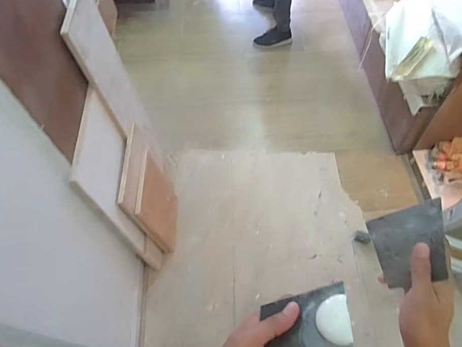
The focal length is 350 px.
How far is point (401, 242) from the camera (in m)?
0.45
